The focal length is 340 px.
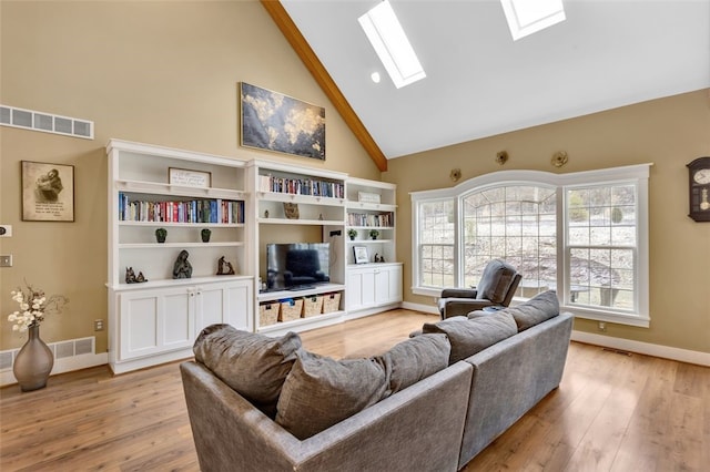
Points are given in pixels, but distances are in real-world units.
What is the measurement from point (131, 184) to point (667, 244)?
18.8ft

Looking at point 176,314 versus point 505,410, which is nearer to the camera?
point 505,410

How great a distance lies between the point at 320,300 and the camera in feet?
15.8

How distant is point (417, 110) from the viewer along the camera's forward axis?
516 centimetres

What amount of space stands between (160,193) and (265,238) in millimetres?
1460

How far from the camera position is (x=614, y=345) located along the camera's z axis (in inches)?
155

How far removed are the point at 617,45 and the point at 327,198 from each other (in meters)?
3.68

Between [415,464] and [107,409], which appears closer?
[415,464]

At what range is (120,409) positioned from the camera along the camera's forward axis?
2.61 meters

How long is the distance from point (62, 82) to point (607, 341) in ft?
21.4

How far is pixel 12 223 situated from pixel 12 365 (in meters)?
1.29

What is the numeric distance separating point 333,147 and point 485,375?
458 cm

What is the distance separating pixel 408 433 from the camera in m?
1.37

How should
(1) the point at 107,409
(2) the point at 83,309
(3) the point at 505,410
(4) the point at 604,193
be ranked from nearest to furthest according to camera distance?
(3) the point at 505,410
(1) the point at 107,409
(2) the point at 83,309
(4) the point at 604,193

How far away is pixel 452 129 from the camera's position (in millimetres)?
5215

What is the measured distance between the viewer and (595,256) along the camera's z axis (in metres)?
4.16

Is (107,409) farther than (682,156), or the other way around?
(682,156)

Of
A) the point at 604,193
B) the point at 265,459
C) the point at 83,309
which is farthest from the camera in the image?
the point at 604,193

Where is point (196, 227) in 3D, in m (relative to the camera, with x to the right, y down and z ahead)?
(-1.94, -0.10, 4.12)

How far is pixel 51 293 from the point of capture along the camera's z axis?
326 cm

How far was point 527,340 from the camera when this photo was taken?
2.18 meters

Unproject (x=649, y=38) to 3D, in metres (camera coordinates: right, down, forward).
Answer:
(2.85, -1.92, 3.25)

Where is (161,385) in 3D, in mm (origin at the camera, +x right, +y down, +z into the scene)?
(-1750, 1349, 3035)
